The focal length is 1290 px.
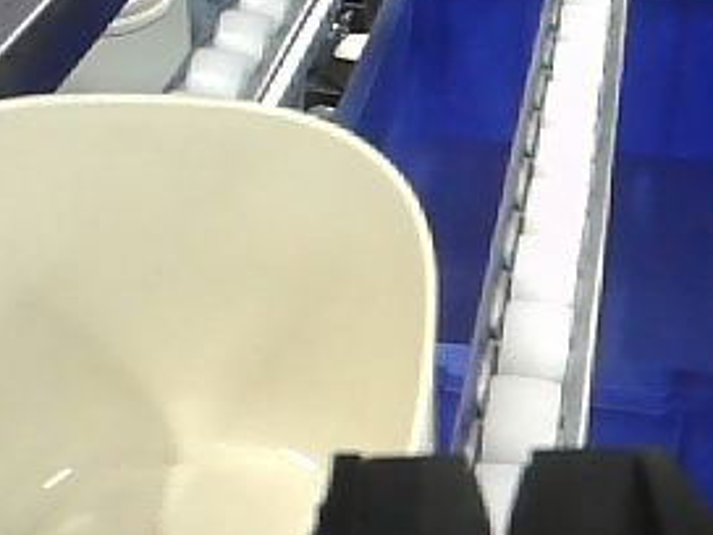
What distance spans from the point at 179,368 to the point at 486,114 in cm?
87.3

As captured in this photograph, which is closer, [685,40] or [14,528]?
[14,528]

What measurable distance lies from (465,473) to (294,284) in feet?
0.766

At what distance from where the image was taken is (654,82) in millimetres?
1176

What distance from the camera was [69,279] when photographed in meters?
0.345

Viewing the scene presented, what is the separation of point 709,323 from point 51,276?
0.704 metres

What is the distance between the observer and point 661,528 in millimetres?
95

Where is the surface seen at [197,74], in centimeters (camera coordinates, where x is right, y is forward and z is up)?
(-6.3, 52.1, 7.7)

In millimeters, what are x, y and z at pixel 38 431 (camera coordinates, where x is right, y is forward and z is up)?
(-84, 362, -43)

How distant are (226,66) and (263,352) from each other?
0.662 feet

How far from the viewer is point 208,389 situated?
0.369 m

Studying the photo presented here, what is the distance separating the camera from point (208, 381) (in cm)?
36.7

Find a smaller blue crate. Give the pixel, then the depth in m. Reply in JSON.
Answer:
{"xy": [709, 237], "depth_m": 1.054}

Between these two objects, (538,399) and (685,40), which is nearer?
(538,399)

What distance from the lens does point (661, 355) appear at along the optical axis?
93.6 centimetres

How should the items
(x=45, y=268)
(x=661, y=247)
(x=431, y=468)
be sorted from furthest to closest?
(x=661, y=247)
(x=45, y=268)
(x=431, y=468)

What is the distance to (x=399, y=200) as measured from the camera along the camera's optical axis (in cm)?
29.6

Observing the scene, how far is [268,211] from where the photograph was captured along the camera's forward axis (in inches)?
13.04
